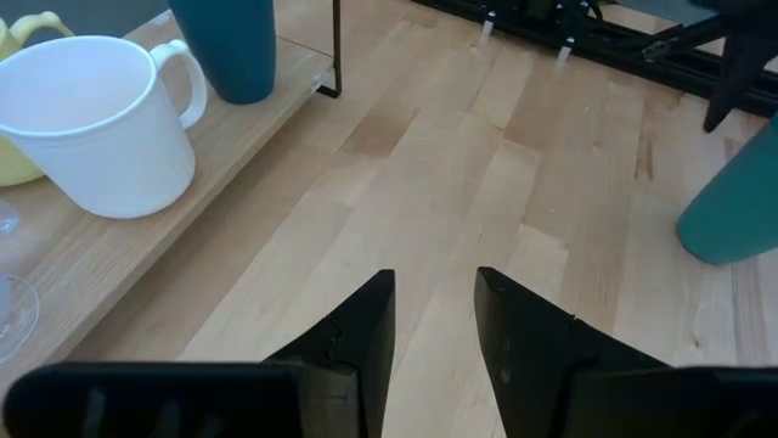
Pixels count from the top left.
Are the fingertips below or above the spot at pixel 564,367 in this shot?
The fingertips appear above the spot at pixel 564,367 in the shot.

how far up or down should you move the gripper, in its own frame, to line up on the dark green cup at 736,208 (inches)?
In the tool frame, the vertical correction needed to align with the dark green cup at 736,208 is 1.5 in down.

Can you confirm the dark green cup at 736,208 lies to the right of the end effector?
yep

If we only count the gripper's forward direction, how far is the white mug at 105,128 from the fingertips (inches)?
4.7 in.

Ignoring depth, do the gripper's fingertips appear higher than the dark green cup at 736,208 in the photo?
Nope.

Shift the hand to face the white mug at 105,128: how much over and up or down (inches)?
You'd go 6.5 in to the left and 1.3 in up.

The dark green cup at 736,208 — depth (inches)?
The dark green cup at 736,208 sits about 12.2 in away.

